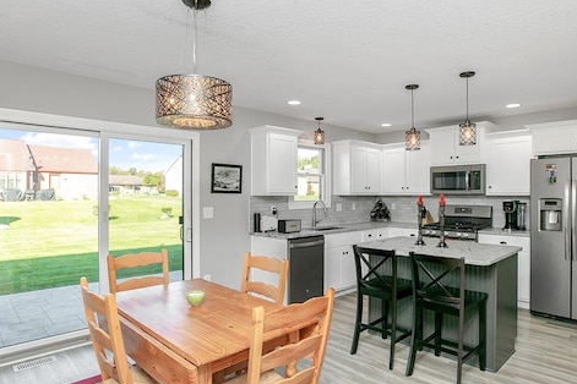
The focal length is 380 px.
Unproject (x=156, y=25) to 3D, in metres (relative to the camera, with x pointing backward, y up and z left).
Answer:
(-2.54, 1.08, 0.85)

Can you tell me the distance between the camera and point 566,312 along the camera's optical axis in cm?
399

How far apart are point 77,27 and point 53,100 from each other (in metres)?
1.12

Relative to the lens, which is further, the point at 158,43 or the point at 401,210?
the point at 401,210

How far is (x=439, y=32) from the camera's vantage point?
100 inches

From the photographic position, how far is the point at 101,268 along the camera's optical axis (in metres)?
3.78

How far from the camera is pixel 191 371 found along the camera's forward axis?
1553mm

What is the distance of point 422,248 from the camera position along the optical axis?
3296mm

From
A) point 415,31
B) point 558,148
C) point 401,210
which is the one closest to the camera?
point 415,31

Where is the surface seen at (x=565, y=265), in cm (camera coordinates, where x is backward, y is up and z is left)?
(-401, -80, -299)

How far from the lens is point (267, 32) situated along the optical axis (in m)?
2.62

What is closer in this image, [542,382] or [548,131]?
[542,382]

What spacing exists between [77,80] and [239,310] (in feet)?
8.90

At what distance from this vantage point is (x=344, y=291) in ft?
17.7

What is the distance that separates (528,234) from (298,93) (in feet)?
10.4

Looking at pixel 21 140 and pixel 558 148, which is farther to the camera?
pixel 558 148

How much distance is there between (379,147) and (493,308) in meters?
3.77

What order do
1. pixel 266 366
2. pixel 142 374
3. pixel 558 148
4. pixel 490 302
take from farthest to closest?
pixel 558 148
pixel 490 302
pixel 142 374
pixel 266 366

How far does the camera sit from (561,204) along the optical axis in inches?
160

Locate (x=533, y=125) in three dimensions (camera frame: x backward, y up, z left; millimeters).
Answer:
(-4492, 797, -2936)

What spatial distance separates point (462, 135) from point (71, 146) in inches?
143

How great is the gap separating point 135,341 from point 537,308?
426cm

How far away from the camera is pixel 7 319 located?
3629mm
